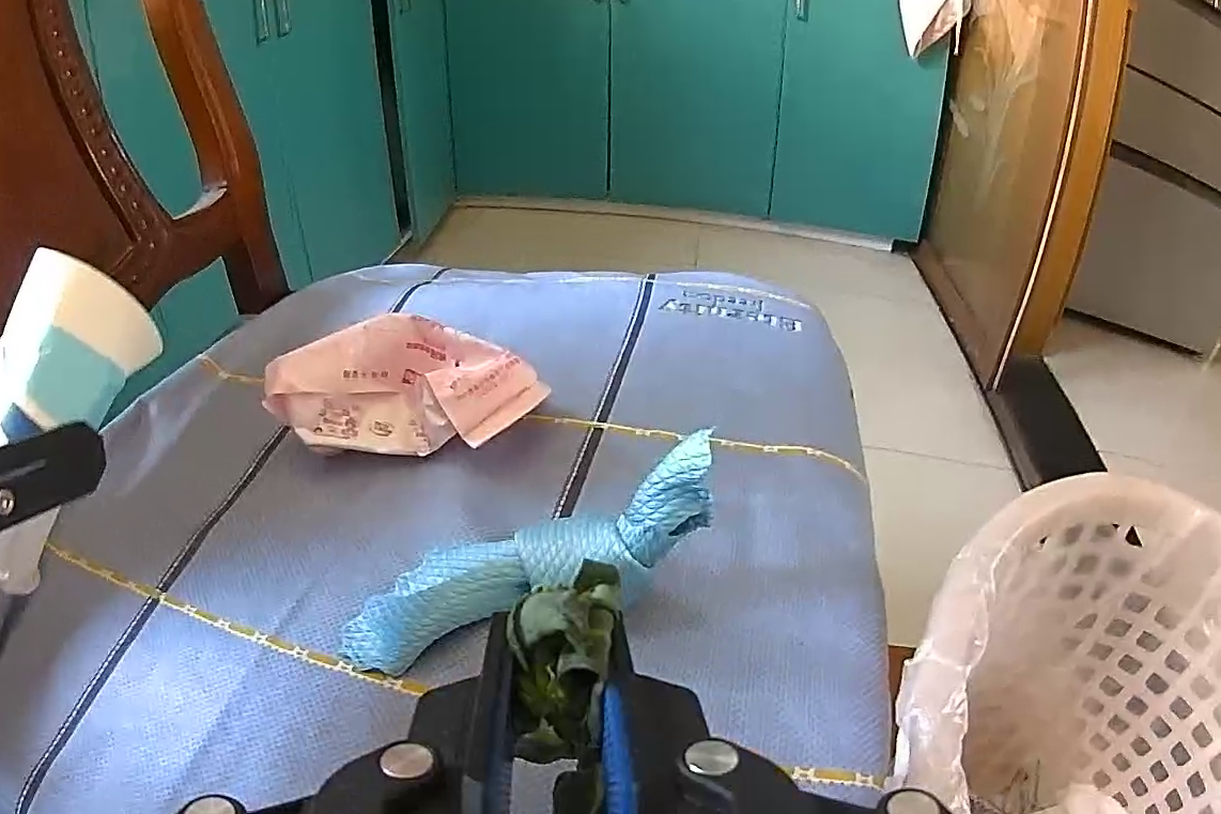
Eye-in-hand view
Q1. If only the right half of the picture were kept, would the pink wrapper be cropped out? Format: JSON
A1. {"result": "yes"}

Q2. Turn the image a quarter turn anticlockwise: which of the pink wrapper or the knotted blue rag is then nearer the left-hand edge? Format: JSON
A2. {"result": "the pink wrapper"}

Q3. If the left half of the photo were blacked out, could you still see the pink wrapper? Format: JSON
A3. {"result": "no"}

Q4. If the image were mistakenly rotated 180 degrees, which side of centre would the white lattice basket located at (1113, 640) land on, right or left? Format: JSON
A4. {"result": "left"}

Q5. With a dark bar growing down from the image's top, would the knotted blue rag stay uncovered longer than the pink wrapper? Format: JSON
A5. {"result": "yes"}

